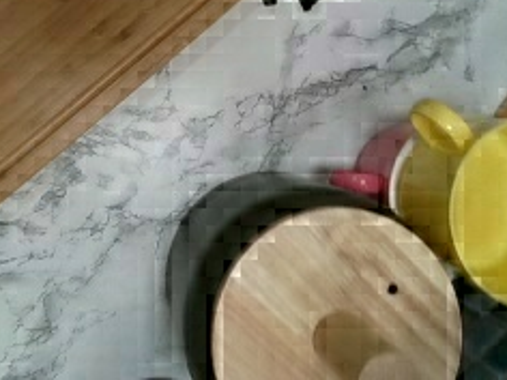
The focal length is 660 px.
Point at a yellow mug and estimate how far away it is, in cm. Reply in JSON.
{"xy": [505, 185], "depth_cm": 43.9}
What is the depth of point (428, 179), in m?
0.40
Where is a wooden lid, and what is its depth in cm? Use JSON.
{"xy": [338, 301], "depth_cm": 36.0}
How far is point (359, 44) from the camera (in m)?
0.53
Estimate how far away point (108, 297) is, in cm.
50.7
